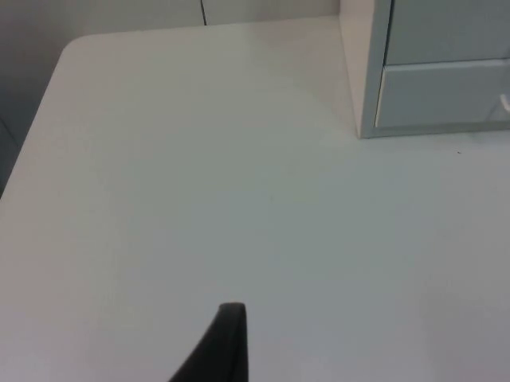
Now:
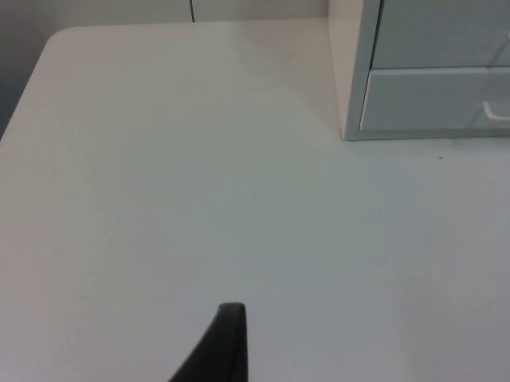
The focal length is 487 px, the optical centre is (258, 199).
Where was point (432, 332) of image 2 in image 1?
[455, 329]
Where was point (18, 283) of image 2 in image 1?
[43, 290]
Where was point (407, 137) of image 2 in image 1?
[424, 132]
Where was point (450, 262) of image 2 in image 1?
[471, 258]
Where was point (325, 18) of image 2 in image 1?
[336, 16]
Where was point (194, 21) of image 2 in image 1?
[206, 25]
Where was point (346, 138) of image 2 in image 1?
[362, 136]
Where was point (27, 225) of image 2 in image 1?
[49, 233]
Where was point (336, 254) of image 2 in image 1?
[355, 253]
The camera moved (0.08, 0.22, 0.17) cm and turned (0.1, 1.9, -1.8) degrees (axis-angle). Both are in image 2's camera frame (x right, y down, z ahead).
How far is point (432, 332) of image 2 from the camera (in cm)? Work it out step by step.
Match in image 1: (455, 329)
Lens distortion: small
Corrected for the turn = (455, 329) rotated by (-0.1, -1.9, 1.8) degrees = (432, 334)
Disparity in y = 334 - 332 = 2 px, too small to triangulate
Depth by eye ≈ 40.8 cm
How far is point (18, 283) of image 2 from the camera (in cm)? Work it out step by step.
Match in image 1: (43, 290)
Lens distortion: small
Corrected for the turn = (43, 290) rotated by (-0.1, -1.9, 1.8) degrees = (21, 285)
Disparity in x = 21 - 18 = 3 px, too small to triangulate
Depth by eye ≈ 44.8 cm
